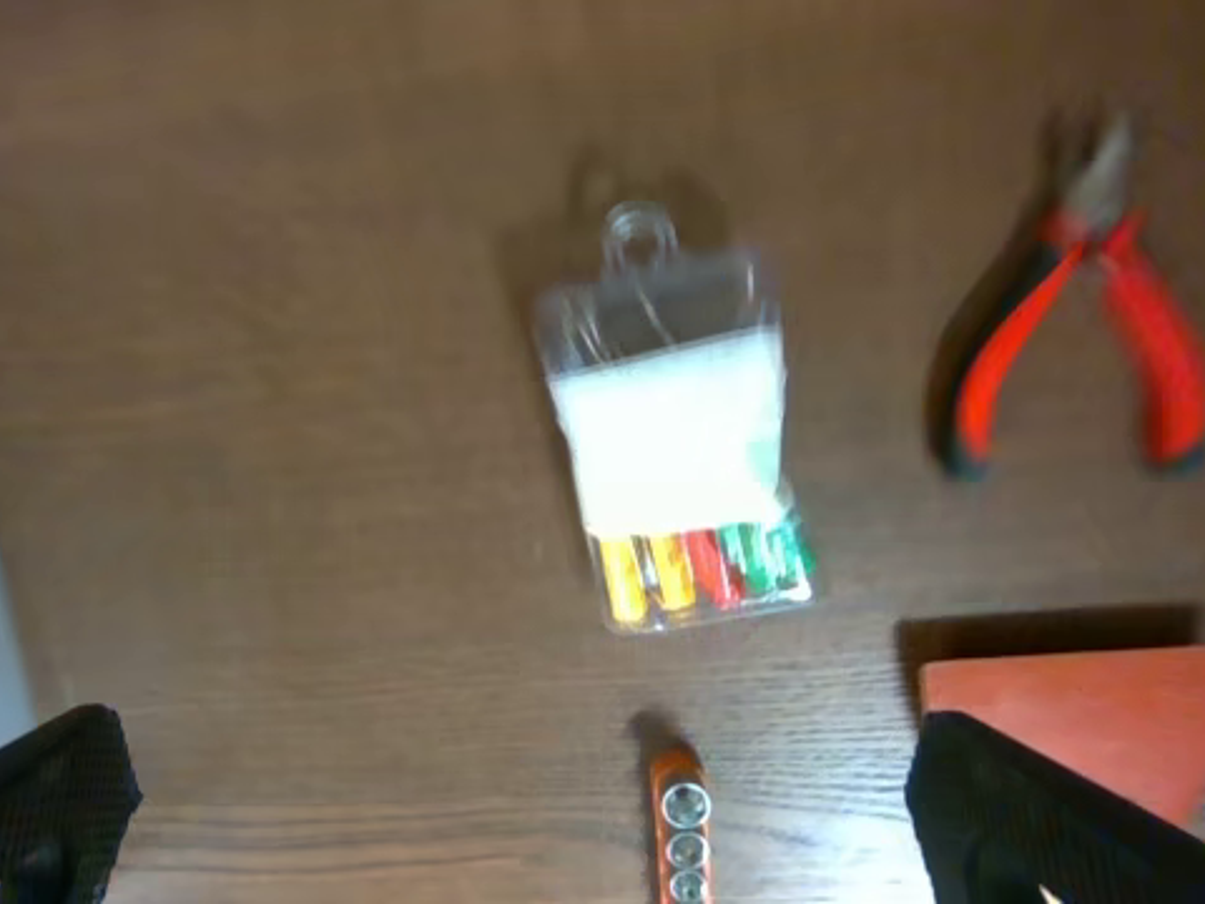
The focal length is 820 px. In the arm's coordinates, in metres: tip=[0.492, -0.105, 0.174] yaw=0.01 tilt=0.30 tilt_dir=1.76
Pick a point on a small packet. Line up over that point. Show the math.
Small packet: pixel (661, 335)
Going straight down, the gripper lands at: (545, 484)
Gap right in the picture ≈ 0.033 m
Gap up in the picture ≈ 0.050 m
Picture right, in the arm's axes = (cos(yaw), sin(yaw)) = (cos(0.01), sin(0.01)) = (1.000, 0.010)
Picture up, in the arm's axes = (-sin(yaw), cos(yaw)) = (-0.010, 1.000)
Move = gap right · picture right + gap up · picture up = 0.033 · (1.000, 0.010) + 0.050 · (-0.010, 1.000) = (0.033, 0.050) m
Goal = tip + move = (0.492, -0.105) + (0.033, 0.050) = (0.525, -0.055) m
Length of the move = √(0.033² + 0.050²) = 0.060 m
Lined up already (within 0.02 m)? 0.060 ≥ 0.02, so no
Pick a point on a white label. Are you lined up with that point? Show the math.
White label: pixel (666, 415)
Going straight down, the gripper lands at: (545, 484)
Gap right in the picture ≈ 0.035 m
Gap up in the picture ≈ 0.028 m
Picture right, in the arm's axes = (cos(yaw), sin(yaw)) = (cos(0.01), sin(0.01)) = (1.000, 0.010)
Picture up, in the arm's axes = (-sin(yaw), cos(yaw)) = (-0.010, 1.000)
Move = gap right · picture right + gap up · picture up = 0.035 · (1.000, 0.010) + 0.028 · (-0.010, 1.000) = (0.035, 0.028) m
Goal = tip + move = (0.492, -0.105) + (0.035, 0.028) = (0.527, -0.077) m
Length of the move = √(0.035² + 0.028²) = 0.045 m
Lined up (within 0.02 m)? 0.045 ≥ 0.02, so no
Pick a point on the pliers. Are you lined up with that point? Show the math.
Pliers: pixel (1090, 227)
Going straight down, the gripper lands at: (545, 484)
Gap right in the picture ≈ 0.162 m
Gap up in the picture ≈ 0.083 m
Picture right, in the arm's axes = (cos(yaw), sin(yaw)) = (cos(0.01), sin(0.01)) = (1.000, 0.010)
Picture up, in the arm's axes = (-sin(yaw), cos(yaw)) = (-0.010, 1.000)
Move = gap right · picture right + gap up · picture up = 0.162 · (1.000, 0.010) + 0.083 · (-0.010, 1.000) = (0.161, 0.085) m
Goal = tip + move = (0.492, -0.105) + (0.161, 0.085) = (0.653, -0.020) m
Length of the move = √(0.161² + 0.085²) = 0.182 m
Lined up (within 0.02 m)? 0.182 ≥ 0.02, so no
